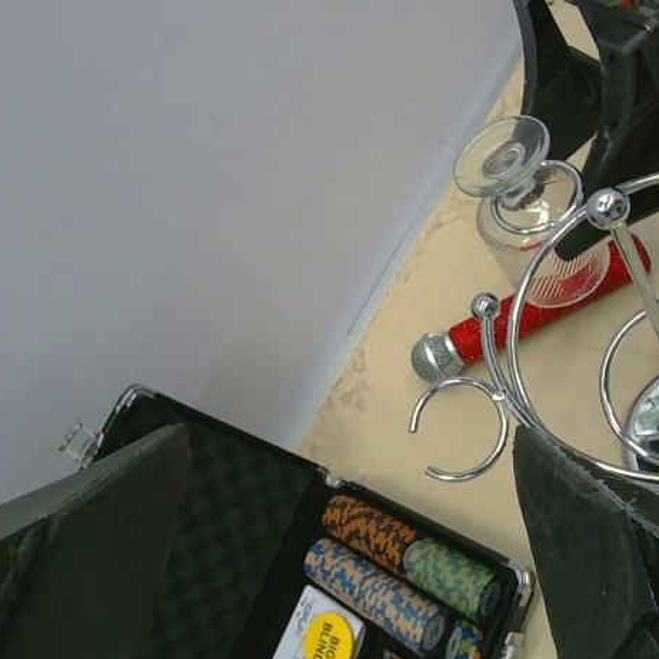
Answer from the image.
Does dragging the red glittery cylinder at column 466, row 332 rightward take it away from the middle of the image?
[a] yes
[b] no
a
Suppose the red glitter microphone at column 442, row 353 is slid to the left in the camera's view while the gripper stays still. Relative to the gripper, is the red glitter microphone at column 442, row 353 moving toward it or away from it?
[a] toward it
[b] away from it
a
